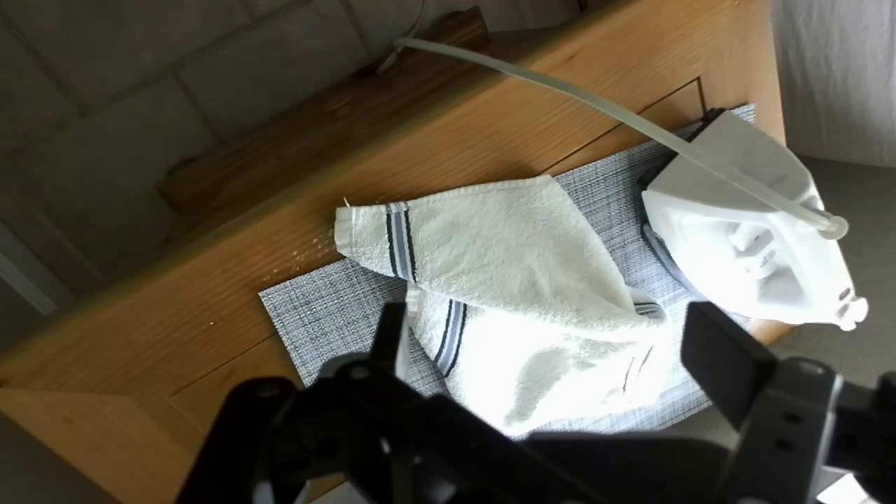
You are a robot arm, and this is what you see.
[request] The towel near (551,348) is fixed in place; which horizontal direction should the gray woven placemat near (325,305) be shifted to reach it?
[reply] right
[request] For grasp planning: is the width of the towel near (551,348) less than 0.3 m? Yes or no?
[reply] yes
